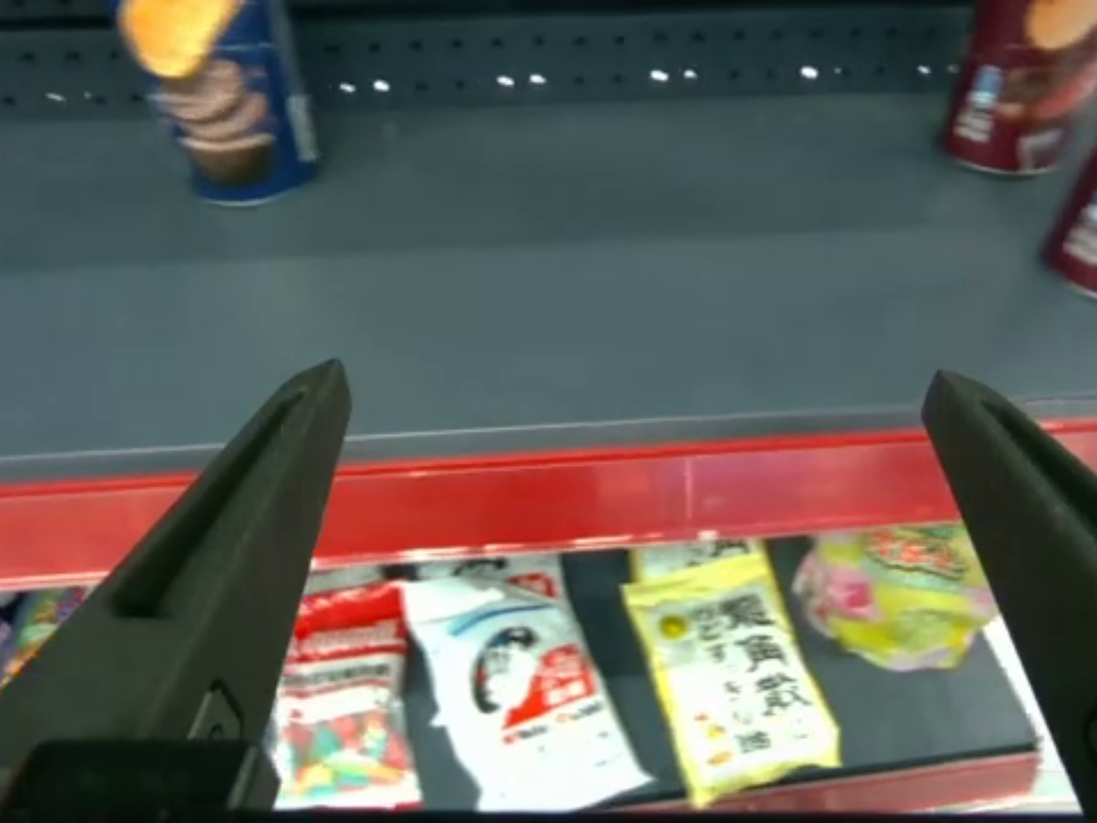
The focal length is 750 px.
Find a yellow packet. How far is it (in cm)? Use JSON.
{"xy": [753, 723], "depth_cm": 58.4}
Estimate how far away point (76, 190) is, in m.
0.40
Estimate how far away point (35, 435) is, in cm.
26.7
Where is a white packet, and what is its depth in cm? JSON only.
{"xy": [529, 718], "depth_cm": 56.4}
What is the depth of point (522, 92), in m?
0.47
